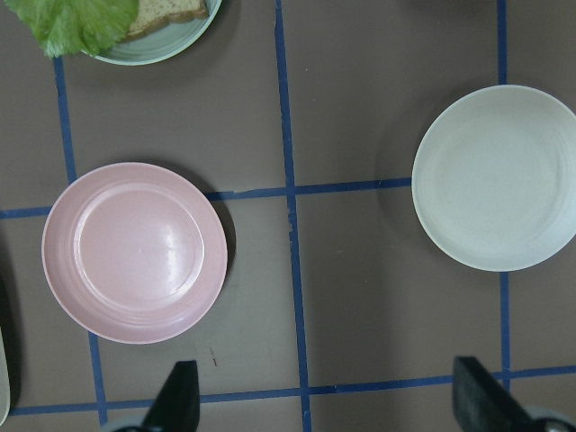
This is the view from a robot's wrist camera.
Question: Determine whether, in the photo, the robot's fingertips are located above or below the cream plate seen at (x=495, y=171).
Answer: The robot's fingertips appear below the cream plate seen at (x=495, y=171) in the photo.

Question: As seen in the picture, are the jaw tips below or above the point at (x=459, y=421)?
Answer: The jaw tips appear above the point at (x=459, y=421) in the picture.

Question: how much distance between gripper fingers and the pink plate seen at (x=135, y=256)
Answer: roughly 0.379 metres

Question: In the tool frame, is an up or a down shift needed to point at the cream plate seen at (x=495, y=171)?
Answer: Move the gripper up.

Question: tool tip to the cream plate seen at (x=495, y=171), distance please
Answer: The gap is 0.396 metres.

